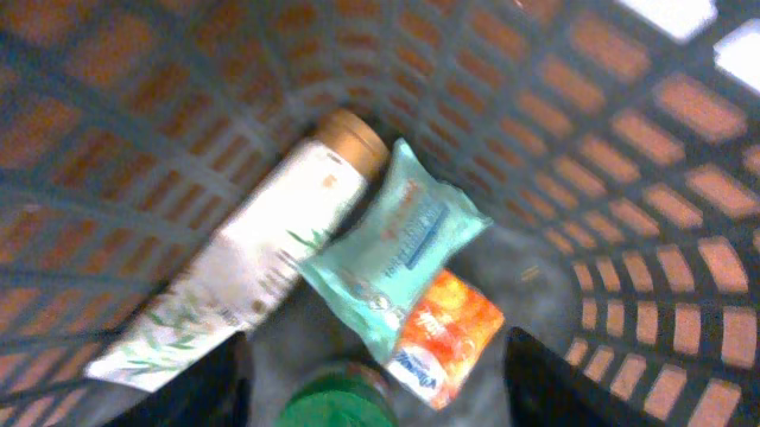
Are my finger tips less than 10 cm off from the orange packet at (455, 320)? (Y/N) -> N
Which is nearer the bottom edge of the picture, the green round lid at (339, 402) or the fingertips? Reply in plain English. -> The green round lid at (339, 402) is nearer the bottom of the picture than the fingertips.
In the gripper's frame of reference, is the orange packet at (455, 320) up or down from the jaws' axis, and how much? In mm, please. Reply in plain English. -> For the arm to point straight at the orange packet at (455, 320), its up/down shift in the tool frame is 97 mm down.
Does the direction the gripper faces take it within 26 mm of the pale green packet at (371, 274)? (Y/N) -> N
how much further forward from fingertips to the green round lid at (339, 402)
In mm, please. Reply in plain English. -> The forward distance from the fingertips along the gripper's pointing direction to the green round lid at (339, 402) is 50 mm.
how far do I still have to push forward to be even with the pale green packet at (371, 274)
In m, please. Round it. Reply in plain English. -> The along-axis distance from the fingertips to the pale green packet at (371, 274) works out to 0.12 m.
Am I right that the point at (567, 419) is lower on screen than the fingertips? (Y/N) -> Y.
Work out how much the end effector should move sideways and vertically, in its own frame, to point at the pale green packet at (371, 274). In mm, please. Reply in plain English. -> In the end effector's frame, pointing the fingers straight at the pale green packet at (371, 274) calls for a shift of 5 mm to the left and 63 mm down.
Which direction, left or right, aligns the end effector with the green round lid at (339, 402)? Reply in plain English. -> Relative to the end effector, the green round lid at (339, 402) falls on the left.
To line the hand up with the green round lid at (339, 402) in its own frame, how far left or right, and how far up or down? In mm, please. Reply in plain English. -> The alignment correction needed for the green round lid at (339, 402) in the gripper's own frame is 19 mm to the left and 84 mm down.
